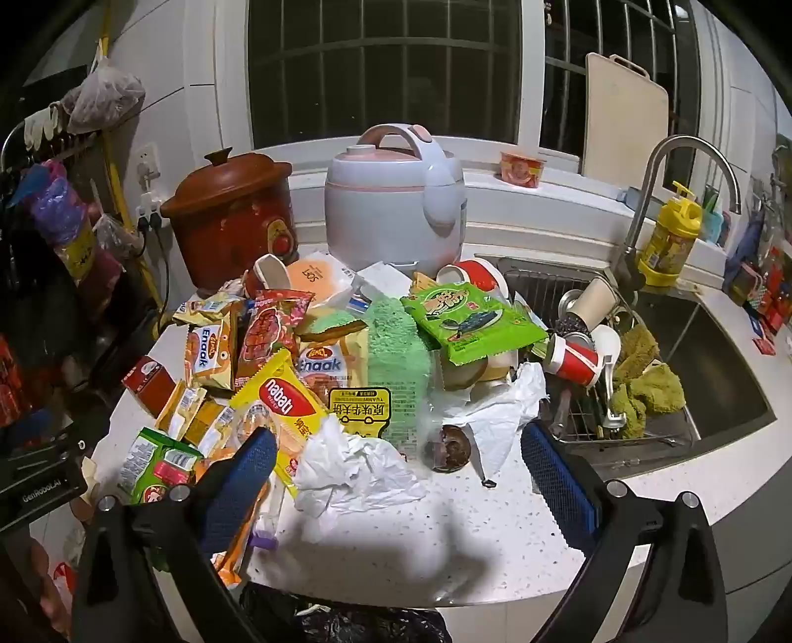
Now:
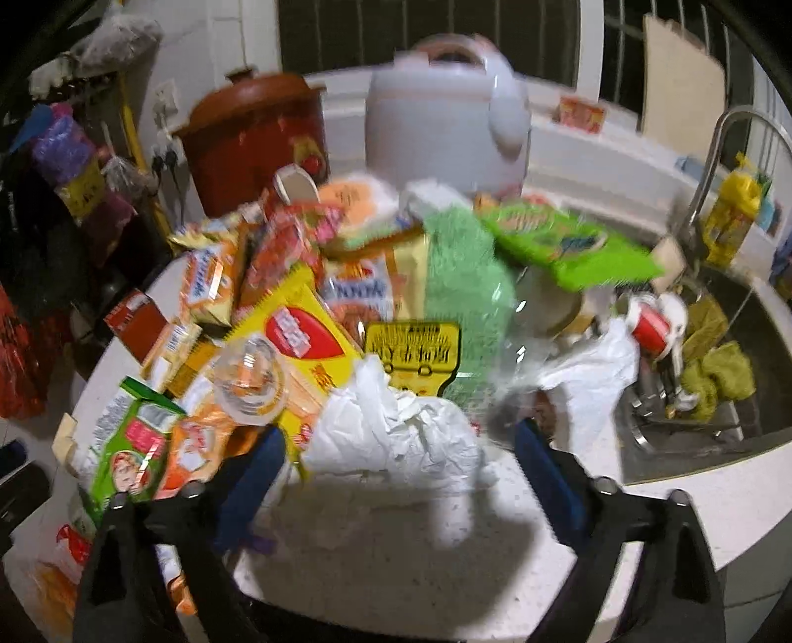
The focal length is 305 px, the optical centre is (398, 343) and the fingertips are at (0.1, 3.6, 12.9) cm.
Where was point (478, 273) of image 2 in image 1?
[404, 352]
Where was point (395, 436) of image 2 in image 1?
[349, 462]
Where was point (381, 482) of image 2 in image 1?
[345, 495]
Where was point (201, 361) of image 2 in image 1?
[210, 416]
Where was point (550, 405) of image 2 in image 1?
[465, 438]
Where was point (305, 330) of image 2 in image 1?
[288, 396]
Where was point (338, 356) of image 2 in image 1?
[311, 414]
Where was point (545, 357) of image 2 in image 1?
[464, 403]
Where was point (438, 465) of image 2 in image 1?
[380, 481]
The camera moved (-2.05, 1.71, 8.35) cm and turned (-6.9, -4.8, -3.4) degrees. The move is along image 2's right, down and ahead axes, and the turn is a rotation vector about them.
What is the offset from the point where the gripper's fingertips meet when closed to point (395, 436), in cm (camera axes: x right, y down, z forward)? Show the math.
Same point in image 1: (349, 462)
Lens distortion: too large to triangulate
Depth ~ 12.7 cm
Right of the camera = (x - centre x) * depth / focal length = (395 - 398) * 12.7 / 305 = -0.1 cm
Down from the camera = (y - centre y) * depth / focal length = (436 - 343) * 12.7 / 305 = 3.9 cm
Offset = (right, down, depth) - fingertips = (-0.1, 3.9, 12.7) - (0.1, 3.6, 12.9) = (-0.2, 0.3, -0.2) cm
Between the fingers? yes
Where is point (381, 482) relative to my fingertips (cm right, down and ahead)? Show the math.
Same point in image 1: (345, 495)
Lens distortion: too large to triangulate
Depth ~ 14.8 cm
Right of the camera ~ -0.9 cm
Down from the camera ~ 7.3 cm
Offset = (right, down, depth) - fingertips = (-0.9, 7.3, 14.8) - (0.1, 3.6, 12.9) = (-1.0, 3.7, 1.9) cm
Between the fingers? no
